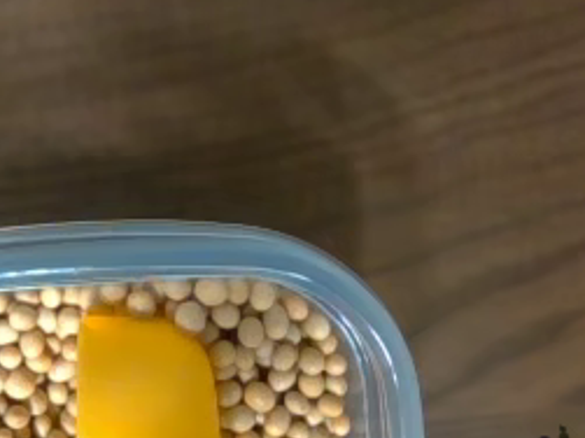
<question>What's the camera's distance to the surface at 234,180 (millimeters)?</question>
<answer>Depth: 230 millimetres.</answer>
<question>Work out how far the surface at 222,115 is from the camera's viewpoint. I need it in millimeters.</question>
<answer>About 228 millimetres from the camera.</answer>
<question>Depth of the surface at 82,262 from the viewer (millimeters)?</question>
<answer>Estimated at 157 millimetres.</answer>
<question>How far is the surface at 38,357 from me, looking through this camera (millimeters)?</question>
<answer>168 millimetres.</answer>
